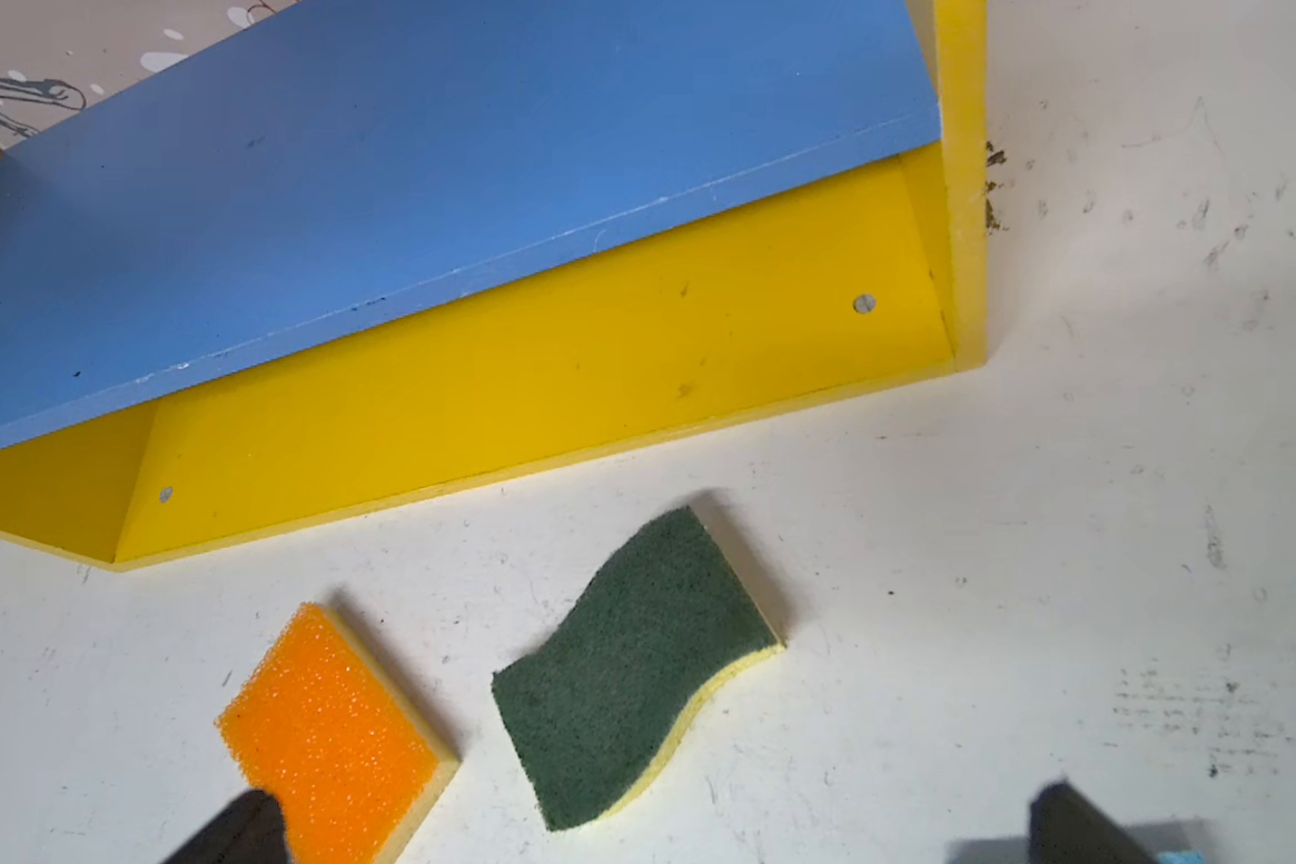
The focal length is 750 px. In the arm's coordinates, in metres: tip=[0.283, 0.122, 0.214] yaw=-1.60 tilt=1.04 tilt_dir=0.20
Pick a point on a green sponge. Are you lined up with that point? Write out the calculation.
Green sponge: pixel (662, 631)
Going straight down, the gripper lands at: (859, 848)
Error right in the image ~ -0.063 m
Error up in the image ~ 0.070 m
Image right, in the arm's axes = (cos(yaw), sin(yaw)) = (cos(-1.60), sin(-1.60)) = (-0.029, -1.000)
Image up, in the arm's axes = (-sin(yaw), cos(yaw)) = (1.000, -0.029)
Move = error right * image right + error up * image up = -0.063 * (-0.029, -1.000) + 0.070 * (1.000, -0.029) = (0.072, 0.061) m
Goal = tip + move = (0.283, 0.122) + (0.072, 0.061) = (0.355, 0.183) m
Distance to move = sqrt(0.072**2 + 0.061**2) = 0.094 m
Lined up (within 0.02 m)? 0.094 >= 0.02, so no
